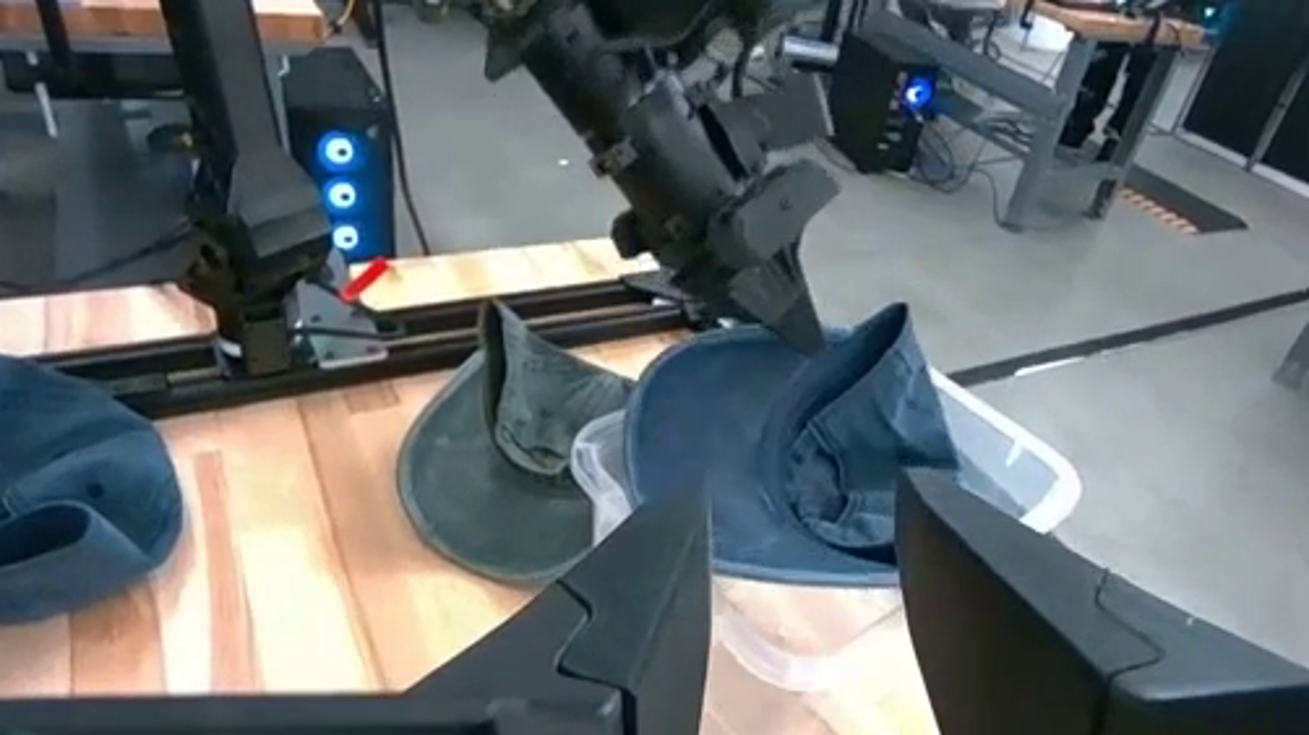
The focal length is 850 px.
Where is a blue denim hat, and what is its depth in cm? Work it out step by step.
Location: (757, 418)
Edge pixels: (630, 482), (947, 437)
Apparent size = sqrt((947 - 630)^2 + (482 - 437)^2) = 320 px
Real size ≈ 16.3 cm
Depth = focal length * real size / apparent size = 850 * 16.3 / 320 = 43.3 cm
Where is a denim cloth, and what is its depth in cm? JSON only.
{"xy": [45, 491], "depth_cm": 48.5}
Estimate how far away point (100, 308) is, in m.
0.671
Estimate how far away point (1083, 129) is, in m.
3.576
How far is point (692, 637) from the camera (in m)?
0.086
